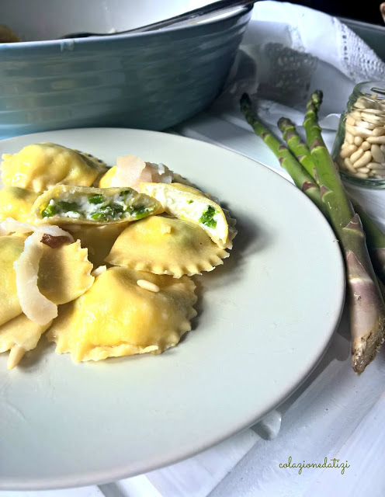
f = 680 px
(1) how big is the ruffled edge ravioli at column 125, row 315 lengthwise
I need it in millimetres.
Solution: 70 mm
